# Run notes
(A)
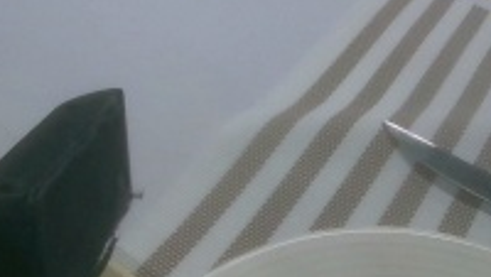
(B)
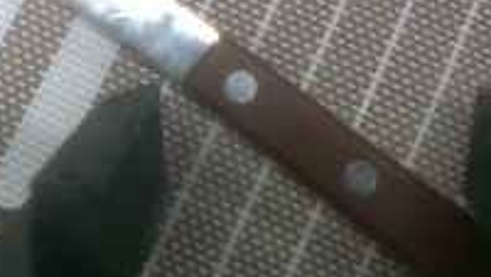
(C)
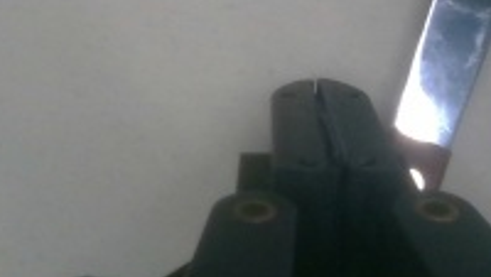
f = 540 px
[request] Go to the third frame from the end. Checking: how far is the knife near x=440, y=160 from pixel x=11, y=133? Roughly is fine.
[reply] Around 21 cm.
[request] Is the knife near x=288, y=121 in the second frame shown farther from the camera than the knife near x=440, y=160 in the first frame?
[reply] No.
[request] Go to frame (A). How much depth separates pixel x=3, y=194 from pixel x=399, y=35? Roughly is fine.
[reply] Around 25 cm.
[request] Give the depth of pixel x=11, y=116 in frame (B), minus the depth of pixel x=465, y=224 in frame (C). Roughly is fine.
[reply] 5 cm.
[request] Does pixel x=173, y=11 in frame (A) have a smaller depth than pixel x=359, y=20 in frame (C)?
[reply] No.
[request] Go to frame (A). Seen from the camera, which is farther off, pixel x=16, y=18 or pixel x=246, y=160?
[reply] Pixel x=16, y=18.
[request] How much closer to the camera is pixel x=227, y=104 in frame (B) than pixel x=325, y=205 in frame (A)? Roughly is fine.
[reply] 13 cm.
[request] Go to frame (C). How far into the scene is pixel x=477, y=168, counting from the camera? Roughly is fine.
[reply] Around 12 cm.
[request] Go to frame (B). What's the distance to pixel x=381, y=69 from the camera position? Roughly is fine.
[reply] Around 11 cm.
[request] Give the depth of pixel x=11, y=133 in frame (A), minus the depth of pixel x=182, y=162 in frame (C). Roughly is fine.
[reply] 14 cm.
